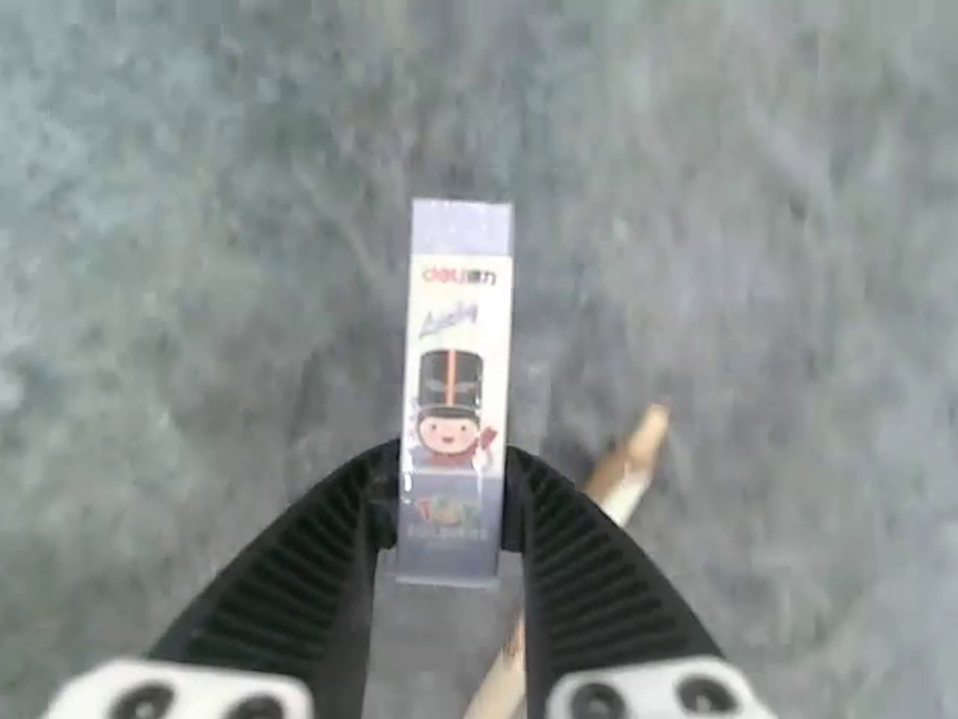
Prompt: I'd like to know the width of the slim white rectangular eraser seen at (x=461, y=315). (in centimetres) Roughly is fine.
Response: about 2cm

Prompt: Which of these two is further from the camera: the slim white rectangular eraser seen at (x=461, y=315), the light wooden stick seen at (x=630, y=448)?
Response: the light wooden stick

Prompt: The slim white rectangular eraser seen at (x=461, y=315) — how long is it (centimetres)? Roughly is fine.
Response: about 7cm

